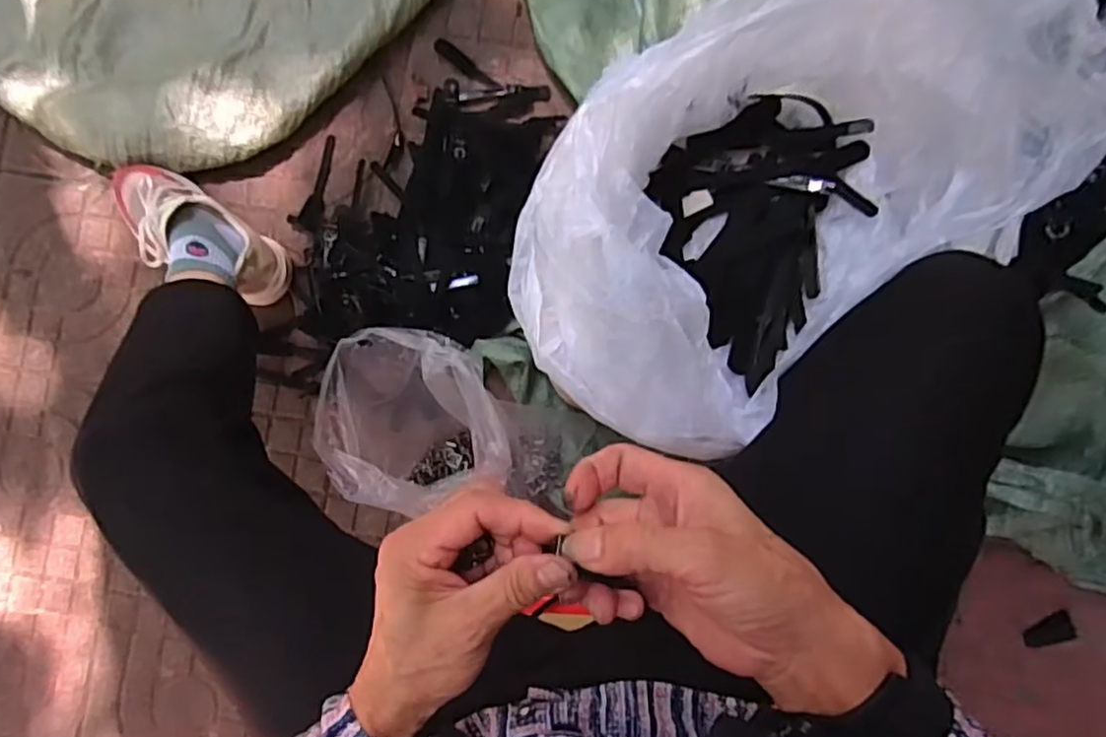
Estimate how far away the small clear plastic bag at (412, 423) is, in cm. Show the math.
Opposite edges: (311, 432), (508, 432)
Actual span ≈ 19.3 cm
Span in the image = 508 - 311 = 197 px
Focal length ≈ 670 px
Depth = focal length · actual span / span in the image = 670 · 19.3 / 197 = 65.6 cm
